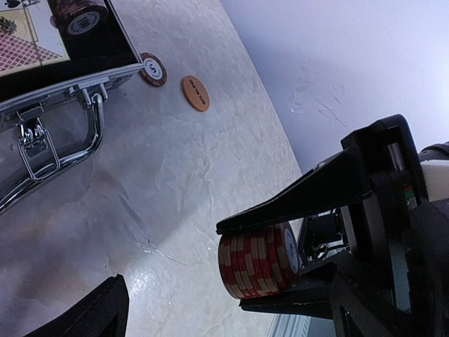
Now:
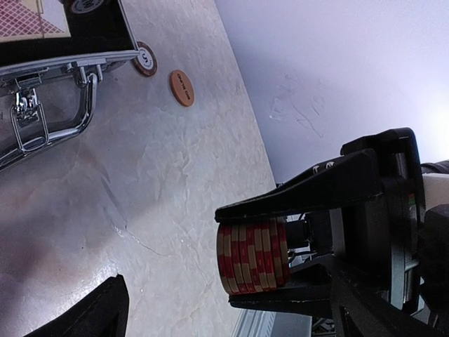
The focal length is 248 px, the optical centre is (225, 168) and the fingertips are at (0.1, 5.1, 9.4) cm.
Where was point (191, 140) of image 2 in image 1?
[210, 145]
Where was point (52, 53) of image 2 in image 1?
[51, 80]
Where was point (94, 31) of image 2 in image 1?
[93, 50]
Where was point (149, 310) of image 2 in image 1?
[179, 321]
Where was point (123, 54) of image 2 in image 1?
[126, 69]
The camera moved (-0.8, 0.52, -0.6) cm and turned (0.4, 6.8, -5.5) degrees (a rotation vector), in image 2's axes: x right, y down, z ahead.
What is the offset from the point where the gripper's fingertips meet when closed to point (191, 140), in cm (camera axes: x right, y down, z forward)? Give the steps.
Same point in image 1: (210, 145)
Lens distortion: small
With the camera's turn undone = (210, 145) rotated by (-0.4, -6.8, 5.5) degrees = (182, 144)
Parallax in x = 182 − 191 = -9 px, too small to triangulate
Estimated depth ≈ 28.7 cm
Right of the camera ≈ -4.0 cm
Down from the camera ≈ -3.4 cm
Offset = (right, down, depth) − fingertips = (-4.0, -3.4, 28.7) − (0.1, 5.1, 9.4) = (-4.1, -8.5, 19.3) cm
Between the fingers? no
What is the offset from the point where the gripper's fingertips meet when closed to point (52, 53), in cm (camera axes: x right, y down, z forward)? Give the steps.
Same point in image 1: (51, 80)
Lens distortion: too large to triangulate
Estimated depth ≈ 10.0 cm
Right of the camera ≈ -9.3 cm
Down from the camera ≈ -6.2 cm
Offset = (right, down, depth) − fingertips = (-9.3, -6.2, 10.0) − (0.1, 5.1, 9.4) = (-9.4, -11.3, 0.6) cm
Between the fingers? no
